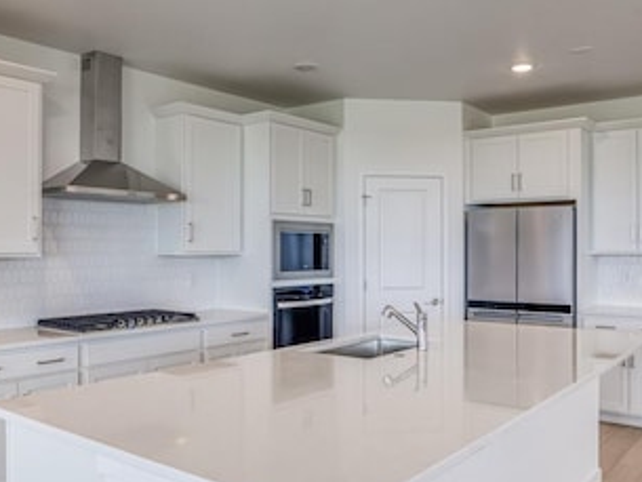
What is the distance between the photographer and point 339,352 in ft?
9.62

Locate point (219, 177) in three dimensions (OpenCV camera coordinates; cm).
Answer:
(-71, -45, 457)

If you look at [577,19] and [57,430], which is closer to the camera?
[57,430]

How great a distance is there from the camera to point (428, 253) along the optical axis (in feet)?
17.0

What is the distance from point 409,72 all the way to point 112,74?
193cm

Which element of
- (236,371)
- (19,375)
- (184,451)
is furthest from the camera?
(19,375)

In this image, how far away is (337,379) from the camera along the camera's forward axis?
2.21 meters

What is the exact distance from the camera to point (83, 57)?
4035 mm

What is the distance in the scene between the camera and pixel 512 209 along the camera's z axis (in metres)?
5.03

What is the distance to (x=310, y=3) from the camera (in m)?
3.16

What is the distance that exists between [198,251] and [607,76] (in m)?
3.09

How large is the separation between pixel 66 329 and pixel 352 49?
2291mm

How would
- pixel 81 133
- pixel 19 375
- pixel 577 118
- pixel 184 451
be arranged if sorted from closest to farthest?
pixel 184 451 → pixel 19 375 → pixel 81 133 → pixel 577 118

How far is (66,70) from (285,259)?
1900 mm

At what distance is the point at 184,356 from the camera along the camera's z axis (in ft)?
13.1

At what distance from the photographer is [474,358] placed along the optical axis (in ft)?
8.39

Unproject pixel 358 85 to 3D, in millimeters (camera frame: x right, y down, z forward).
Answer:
(286, -1148, 4737)

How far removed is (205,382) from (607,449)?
307cm

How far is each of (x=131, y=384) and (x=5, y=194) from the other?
179cm

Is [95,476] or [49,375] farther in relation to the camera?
[49,375]

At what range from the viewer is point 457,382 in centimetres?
214

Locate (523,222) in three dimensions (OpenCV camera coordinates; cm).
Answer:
(158, -15, 497)

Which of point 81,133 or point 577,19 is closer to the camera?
point 577,19
